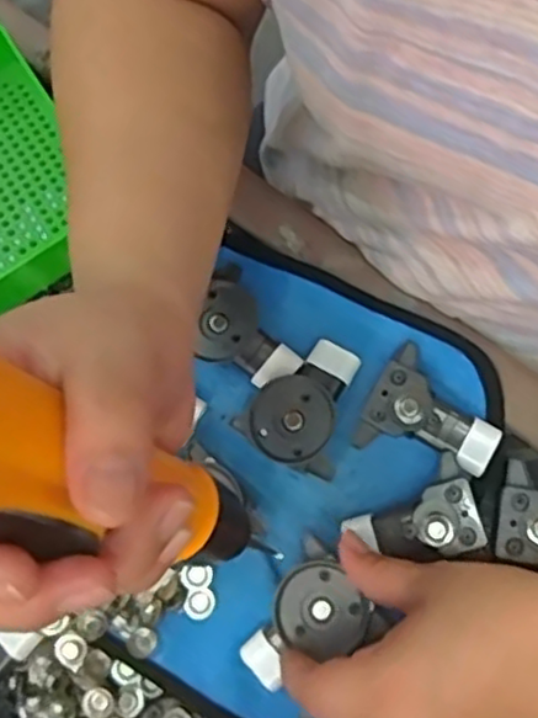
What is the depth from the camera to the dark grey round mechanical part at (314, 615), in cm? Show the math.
Edges: (252, 675), (356, 588)
Actual span across the view ≈ 6.3 cm
Apparent span = sqrt((356 - 252)^2 + (675 - 588)^2) = 136 px
Focal length ≈ 790 px
Distance = focal length * actual span / apparent span = 790 * 6.3 / 136 = 36.6 cm
